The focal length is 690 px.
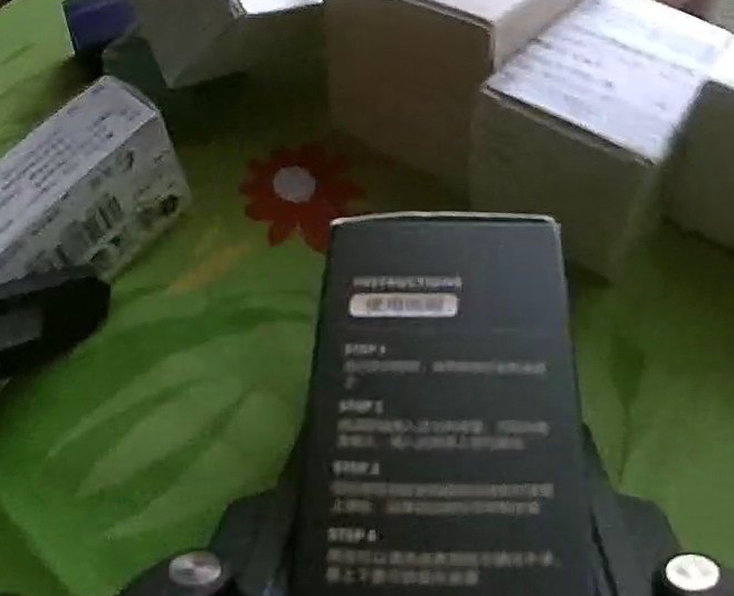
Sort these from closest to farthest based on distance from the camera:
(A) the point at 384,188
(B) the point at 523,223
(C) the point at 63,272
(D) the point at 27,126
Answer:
(B) the point at 523,223 → (C) the point at 63,272 → (A) the point at 384,188 → (D) the point at 27,126

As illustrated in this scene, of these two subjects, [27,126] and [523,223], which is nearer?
[523,223]

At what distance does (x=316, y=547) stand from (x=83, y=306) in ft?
0.304

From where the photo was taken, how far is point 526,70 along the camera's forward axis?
0.141 metres

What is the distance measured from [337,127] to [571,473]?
13.5cm

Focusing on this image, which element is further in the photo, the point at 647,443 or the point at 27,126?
the point at 27,126

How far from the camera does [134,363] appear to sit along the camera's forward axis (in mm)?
150

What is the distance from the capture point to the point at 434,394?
0.308ft

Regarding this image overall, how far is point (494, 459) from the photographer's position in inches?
3.44

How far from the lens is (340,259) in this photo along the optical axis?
0.109 meters

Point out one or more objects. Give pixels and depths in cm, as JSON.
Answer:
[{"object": "black box", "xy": [444, 496], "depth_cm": 8.5}]

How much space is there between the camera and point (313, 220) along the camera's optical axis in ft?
0.567

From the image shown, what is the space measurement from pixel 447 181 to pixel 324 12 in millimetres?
55

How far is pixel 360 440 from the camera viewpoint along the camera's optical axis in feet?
0.299

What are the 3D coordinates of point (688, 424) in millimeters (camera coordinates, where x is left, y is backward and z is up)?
(-66, -129, -27)

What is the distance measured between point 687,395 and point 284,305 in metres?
0.092

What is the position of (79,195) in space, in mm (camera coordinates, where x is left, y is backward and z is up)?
(63, -140, 21)

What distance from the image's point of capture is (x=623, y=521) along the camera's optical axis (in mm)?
87
